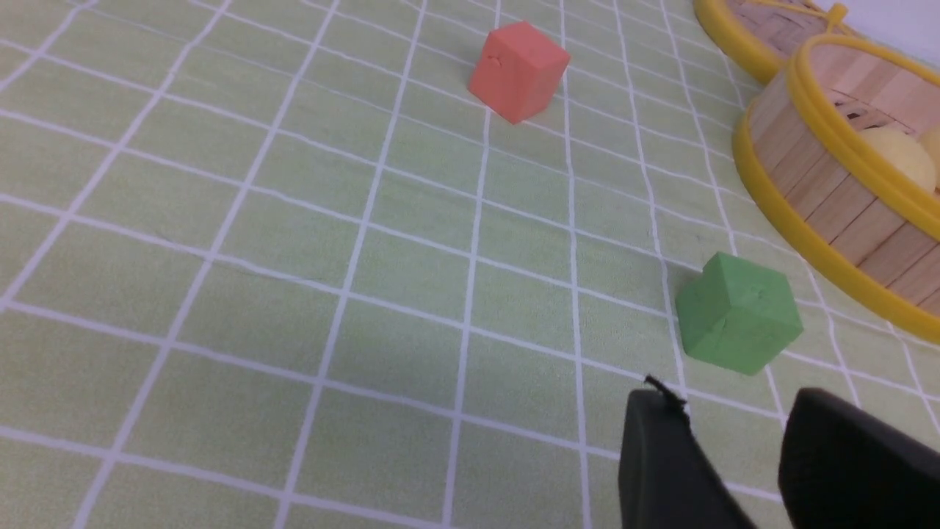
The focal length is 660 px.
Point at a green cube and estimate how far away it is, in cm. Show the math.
Location: (736, 306)
Opposite edges: (678, 295), (798, 335)
Span in the image = √((798 - 678)² + (335 - 295)²) = 126 px
Real span ≈ 5.3 cm
Depth = focal length · real span / span in the image = 660 · 5.3 / 126 = 27.8 cm
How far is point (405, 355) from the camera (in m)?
0.239
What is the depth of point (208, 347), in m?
0.214
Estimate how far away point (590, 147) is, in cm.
37.8
